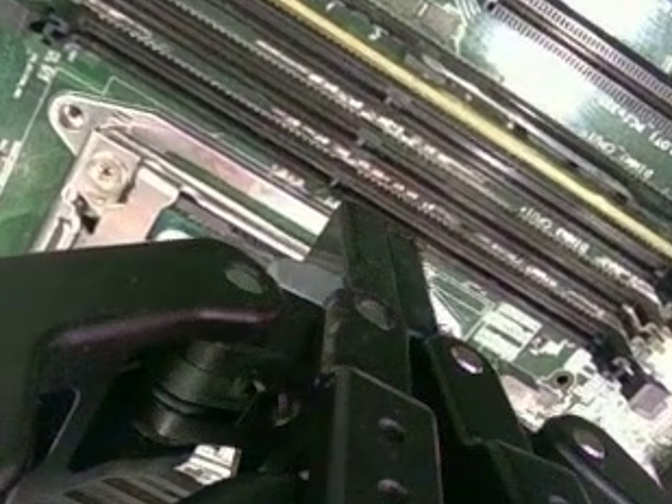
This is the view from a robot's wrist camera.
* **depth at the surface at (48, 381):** 88 mm
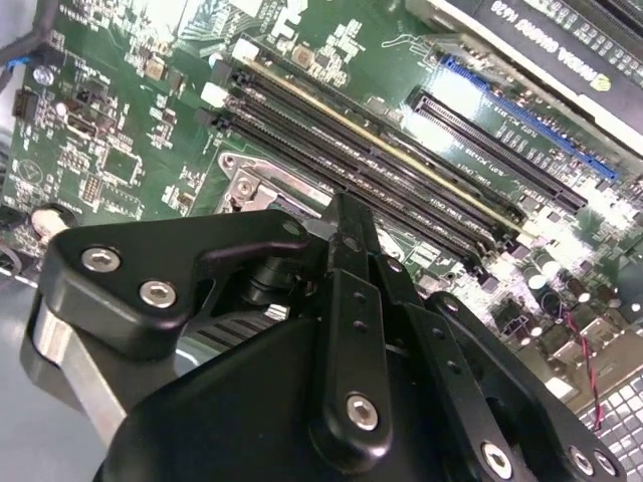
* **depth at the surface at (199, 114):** 161 mm
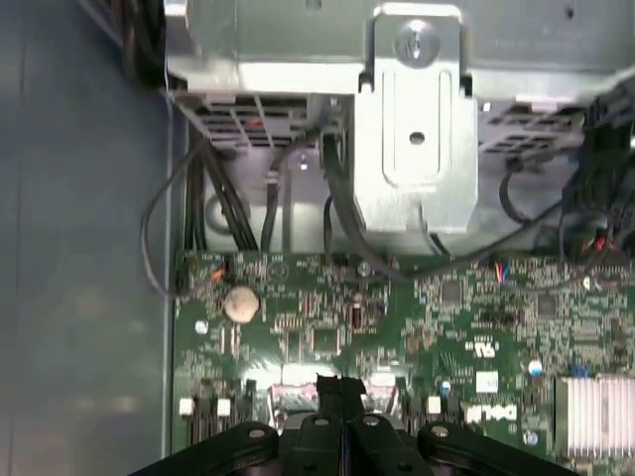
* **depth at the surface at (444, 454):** 103 mm
